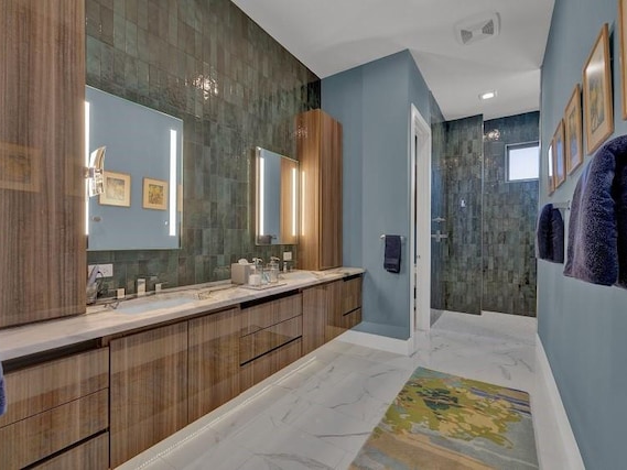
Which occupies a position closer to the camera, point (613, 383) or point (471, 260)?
point (613, 383)

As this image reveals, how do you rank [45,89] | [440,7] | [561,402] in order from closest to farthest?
[45,89] < [561,402] < [440,7]

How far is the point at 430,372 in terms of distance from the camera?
2680mm

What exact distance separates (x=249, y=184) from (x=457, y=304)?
3867 mm

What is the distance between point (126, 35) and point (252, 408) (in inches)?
96.3

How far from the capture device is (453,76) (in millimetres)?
3519

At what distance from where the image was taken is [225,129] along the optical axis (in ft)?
7.65

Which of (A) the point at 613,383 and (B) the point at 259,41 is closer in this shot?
(A) the point at 613,383

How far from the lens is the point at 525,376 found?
8.61 feet

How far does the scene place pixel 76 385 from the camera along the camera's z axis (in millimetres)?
1066

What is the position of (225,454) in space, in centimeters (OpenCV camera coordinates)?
(-48, 118, 162)

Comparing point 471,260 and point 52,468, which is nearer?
point 52,468

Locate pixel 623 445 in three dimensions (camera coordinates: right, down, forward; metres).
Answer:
(0.98, 0.66, 0.98)

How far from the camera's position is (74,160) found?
1.27 meters

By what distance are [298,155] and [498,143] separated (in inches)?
136

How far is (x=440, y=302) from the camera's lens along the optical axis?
4.53m

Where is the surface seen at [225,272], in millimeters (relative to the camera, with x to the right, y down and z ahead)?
(-677, 287, 2310)

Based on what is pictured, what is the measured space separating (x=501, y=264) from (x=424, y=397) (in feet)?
10.7

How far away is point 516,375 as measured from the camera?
2640 millimetres

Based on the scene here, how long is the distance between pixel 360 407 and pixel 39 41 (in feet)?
8.47

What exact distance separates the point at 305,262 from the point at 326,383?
1142mm

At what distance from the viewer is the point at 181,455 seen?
1.61 meters

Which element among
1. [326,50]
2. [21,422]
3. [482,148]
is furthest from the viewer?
[482,148]
